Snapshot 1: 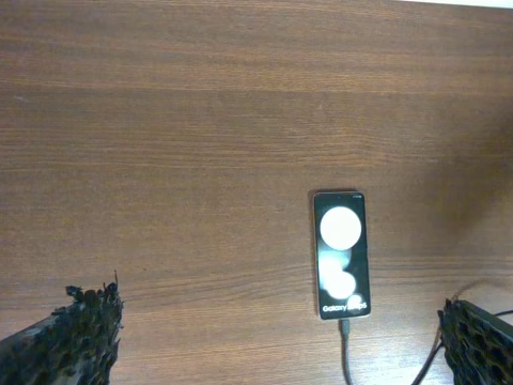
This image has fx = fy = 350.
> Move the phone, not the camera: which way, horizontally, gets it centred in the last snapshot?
left
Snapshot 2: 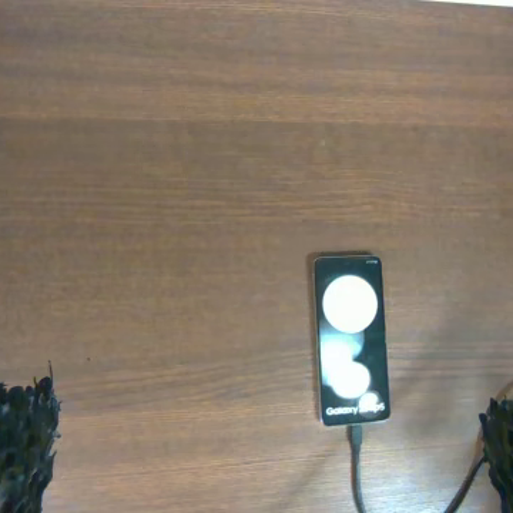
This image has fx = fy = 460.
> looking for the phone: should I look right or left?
right
